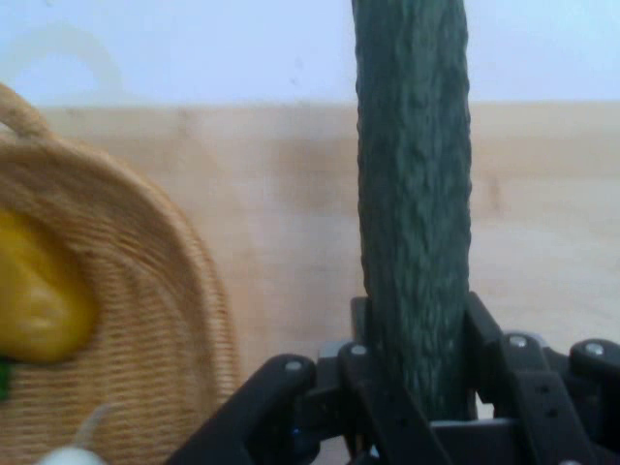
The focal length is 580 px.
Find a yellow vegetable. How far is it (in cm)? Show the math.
Pixel: (38, 300)
Edges: (50, 234), (50, 362)
Apparent size = 362 − 234 = 128 px
True size ≈ 7.0 cm
Distance from the camera = focal length × true size ÷ apparent size = 580 × 7.0 ÷ 128 = 31.7 cm
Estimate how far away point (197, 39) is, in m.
0.39
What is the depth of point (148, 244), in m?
0.32
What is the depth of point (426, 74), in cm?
14.7
